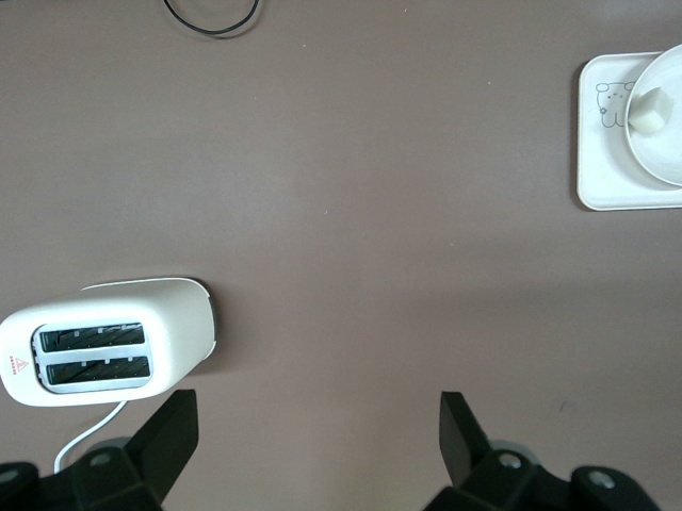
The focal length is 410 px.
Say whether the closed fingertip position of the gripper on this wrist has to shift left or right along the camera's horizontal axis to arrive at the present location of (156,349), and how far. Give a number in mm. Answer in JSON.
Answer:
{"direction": "left", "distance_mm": 215}

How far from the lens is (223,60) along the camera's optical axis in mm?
608

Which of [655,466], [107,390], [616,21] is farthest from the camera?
[655,466]

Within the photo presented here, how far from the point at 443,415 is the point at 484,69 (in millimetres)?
593

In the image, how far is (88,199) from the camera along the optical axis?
633 millimetres

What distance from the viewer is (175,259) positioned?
25.20 inches

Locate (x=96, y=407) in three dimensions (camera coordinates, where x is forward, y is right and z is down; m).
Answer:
(0.667, -0.404, 0.240)

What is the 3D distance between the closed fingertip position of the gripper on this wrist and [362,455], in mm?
563

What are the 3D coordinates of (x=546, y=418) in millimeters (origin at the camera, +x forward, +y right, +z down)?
(652, 321, 253)

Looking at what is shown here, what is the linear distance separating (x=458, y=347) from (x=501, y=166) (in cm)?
28.4

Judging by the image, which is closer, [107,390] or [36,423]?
[107,390]

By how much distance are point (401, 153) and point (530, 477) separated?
0.561m

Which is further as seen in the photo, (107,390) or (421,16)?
(421,16)

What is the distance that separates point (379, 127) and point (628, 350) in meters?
0.517

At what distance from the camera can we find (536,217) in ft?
2.039

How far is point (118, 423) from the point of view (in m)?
0.669

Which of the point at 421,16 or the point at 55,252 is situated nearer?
the point at 421,16

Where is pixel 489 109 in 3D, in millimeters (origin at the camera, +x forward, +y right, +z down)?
(607, 215, -223)

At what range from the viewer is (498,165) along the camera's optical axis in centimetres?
61.5

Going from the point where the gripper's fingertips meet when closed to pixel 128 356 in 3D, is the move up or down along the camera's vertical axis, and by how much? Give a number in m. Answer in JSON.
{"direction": "down", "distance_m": 0.059}

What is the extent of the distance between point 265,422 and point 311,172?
1.320ft

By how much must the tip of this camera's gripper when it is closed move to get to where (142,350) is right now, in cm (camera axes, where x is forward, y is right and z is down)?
(34.5, -24.0, 5.0)

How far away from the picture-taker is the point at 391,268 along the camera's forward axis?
0.634 metres

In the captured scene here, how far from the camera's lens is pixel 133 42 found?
608 millimetres

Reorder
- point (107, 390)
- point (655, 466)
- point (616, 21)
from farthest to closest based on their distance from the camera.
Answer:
1. point (655, 466)
2. point (616, 21)
3. point (107, 390)

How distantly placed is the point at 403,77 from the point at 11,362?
0.640 m

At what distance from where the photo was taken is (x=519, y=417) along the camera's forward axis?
0.653 metres
